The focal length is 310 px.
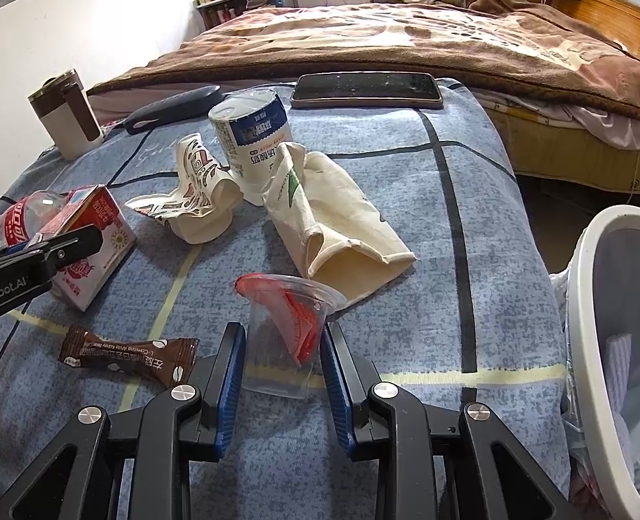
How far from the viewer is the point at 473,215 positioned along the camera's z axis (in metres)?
0.17

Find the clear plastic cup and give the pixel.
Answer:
(286, 333)

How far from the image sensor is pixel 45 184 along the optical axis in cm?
30.9

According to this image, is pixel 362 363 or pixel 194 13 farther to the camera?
pixel 194 13

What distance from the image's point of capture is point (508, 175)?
205mm

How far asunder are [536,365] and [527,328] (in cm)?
1.9

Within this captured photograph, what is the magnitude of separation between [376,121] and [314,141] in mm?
60

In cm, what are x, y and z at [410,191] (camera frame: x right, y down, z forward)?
(5.7, -4.2, 18.7)

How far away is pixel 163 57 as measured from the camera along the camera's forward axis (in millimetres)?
793

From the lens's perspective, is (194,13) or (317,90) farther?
(194,13)

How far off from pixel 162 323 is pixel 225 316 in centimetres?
3.8

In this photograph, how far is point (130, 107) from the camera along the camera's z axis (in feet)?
2.01

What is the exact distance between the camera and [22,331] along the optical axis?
156 millimetres

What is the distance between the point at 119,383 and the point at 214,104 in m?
0.32

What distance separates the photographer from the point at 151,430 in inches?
2.28

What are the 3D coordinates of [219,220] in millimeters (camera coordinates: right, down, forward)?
(-61, -25, 184)

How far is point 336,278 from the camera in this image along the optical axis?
5.61 inches

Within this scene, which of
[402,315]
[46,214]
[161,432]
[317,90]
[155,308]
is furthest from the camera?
[317,90]
